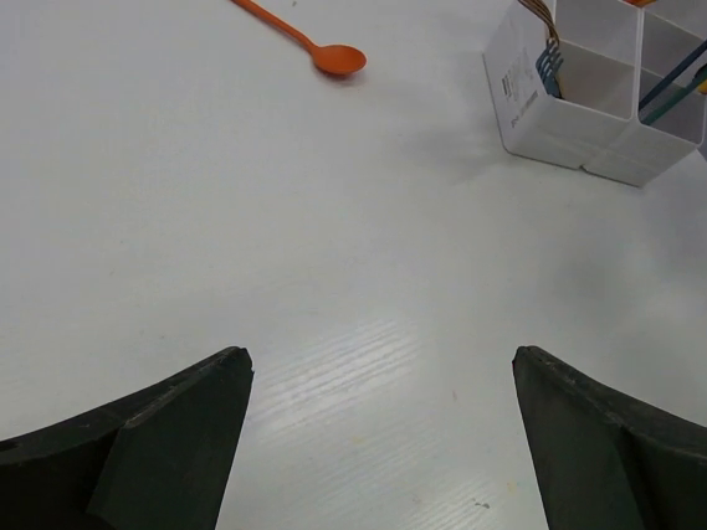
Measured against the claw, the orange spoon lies left.
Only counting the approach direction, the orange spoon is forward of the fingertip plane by 33 cm.
